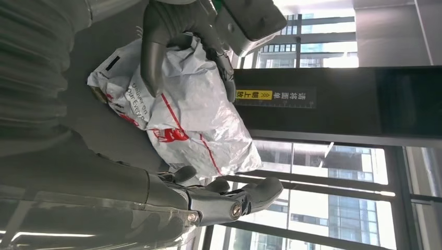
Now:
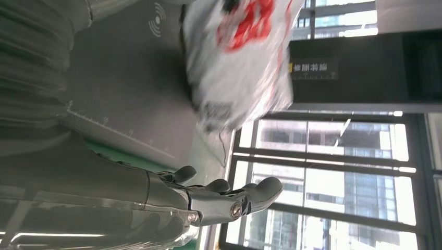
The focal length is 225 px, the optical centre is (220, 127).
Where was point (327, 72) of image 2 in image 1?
[306, 101]
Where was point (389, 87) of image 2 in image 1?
[363, 119]
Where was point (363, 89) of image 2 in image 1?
[340, 120]
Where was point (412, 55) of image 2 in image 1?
[384, 90]
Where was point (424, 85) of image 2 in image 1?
[396, 119]
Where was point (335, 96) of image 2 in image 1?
[313, 125]
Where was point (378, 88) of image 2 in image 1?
[354, 119]
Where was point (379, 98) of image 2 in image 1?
[355, 130]
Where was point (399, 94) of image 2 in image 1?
[373, 126]
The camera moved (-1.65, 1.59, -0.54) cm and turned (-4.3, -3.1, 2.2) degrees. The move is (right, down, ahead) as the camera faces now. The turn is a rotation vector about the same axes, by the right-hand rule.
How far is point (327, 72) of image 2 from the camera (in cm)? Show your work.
Match in image 1: (306, 101)
Lens distortion: small
With the camera's turn undone = (306, 101) rotated by (4.3, 3.1, -2.2) degrees = (320, 79)
Shift in x = 320 − 327 = -7 px, too small to triangulate
Depth ≈ 42.5 cm
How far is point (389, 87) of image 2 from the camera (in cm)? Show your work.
Match in image 1: (363, 119)
Lens distortion: small
With the camera's turn undone = (363, 119) rotated by (4.3, 3.1, -2.2) degrees = (381, 95)
Shift in x = 381 − 389 = -8 px, too small to triangulate
Depth ≈ 38.2 cm
